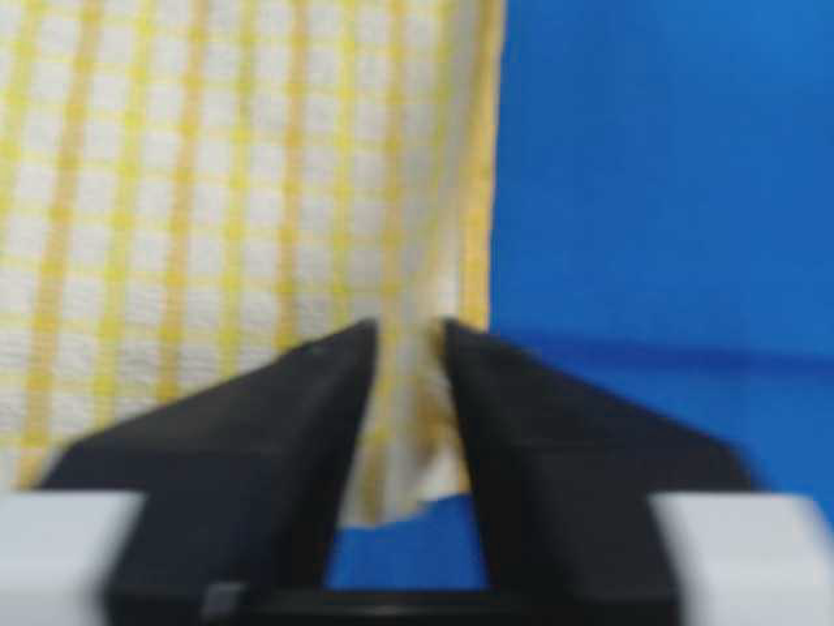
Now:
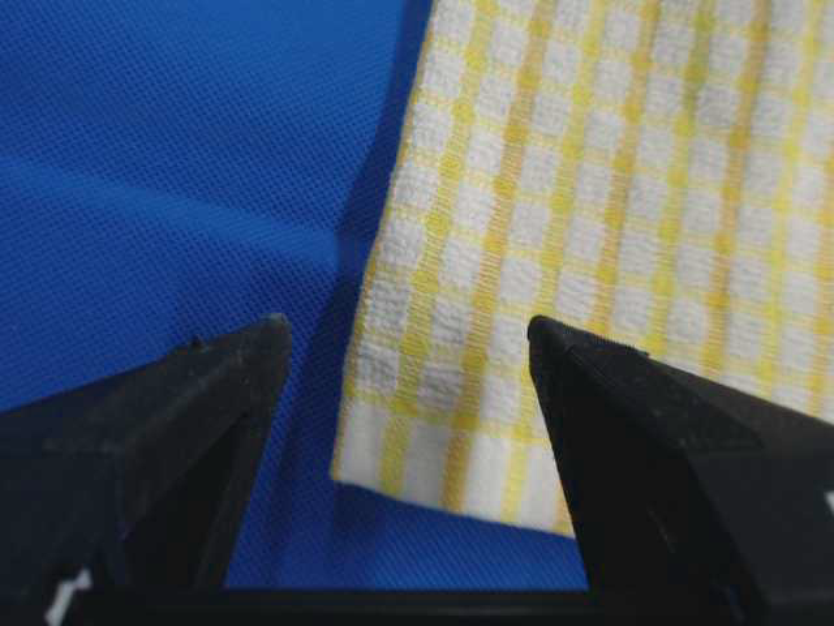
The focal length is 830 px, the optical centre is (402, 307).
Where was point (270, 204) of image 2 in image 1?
out of view
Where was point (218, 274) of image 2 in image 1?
out of view
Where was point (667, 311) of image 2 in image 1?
[239, 304]
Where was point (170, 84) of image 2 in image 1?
out of view
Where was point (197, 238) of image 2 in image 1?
out of view
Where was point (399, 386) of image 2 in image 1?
out of view
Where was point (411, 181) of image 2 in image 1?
out of view
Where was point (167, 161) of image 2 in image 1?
out of view
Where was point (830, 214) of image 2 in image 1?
[390, 193]
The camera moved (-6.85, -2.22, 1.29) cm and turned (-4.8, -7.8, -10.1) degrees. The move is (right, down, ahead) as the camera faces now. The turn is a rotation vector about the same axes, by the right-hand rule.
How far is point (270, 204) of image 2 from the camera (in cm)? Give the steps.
Same point in image 1: out of view, so can't triangulate
Estimated depth ~ 18.0 cm
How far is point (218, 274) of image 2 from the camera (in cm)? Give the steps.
Same point in image 1: out of view, so can't triangulate
Estimated depth ~ 17.5 cm
